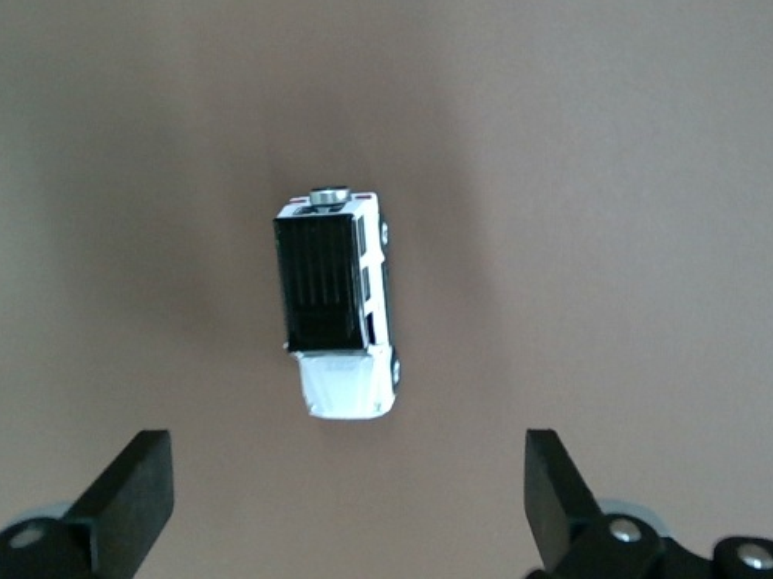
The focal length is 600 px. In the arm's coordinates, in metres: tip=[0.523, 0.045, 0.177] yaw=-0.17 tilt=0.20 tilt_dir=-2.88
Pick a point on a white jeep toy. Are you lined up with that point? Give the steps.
White jeep toy: pixel (332, 234)
Where the gripper would land: (428, 269)
Error right in the image ~ -0.041 m
Error up in the image ~ 0.031 m
Image right, in the arm's axes = (cos(yaw), sin(yaw)) = (cos(-0.17), sin(-0.17)) = (0.986, -0.169)
Image up, in the arm's axes = (-sin(yaw), cos(yaw)) = (0.169, 0.986)
Move = error right * image right + error up * image up = -0.041 * (0.986, -0.169) + 0.031 * (0.169, 0.986) = (-0.035, 0.037) m
Goal = tip + move = (0.523, 0.045) + (-0.035, 0.037) = (0.488, 0.082) m
Distance to move = sqrt((-0.035)**2 + 0.037**2) = 0.051 m
Lined up (within 0.02 m)? 0.051 >= 0.02, so no
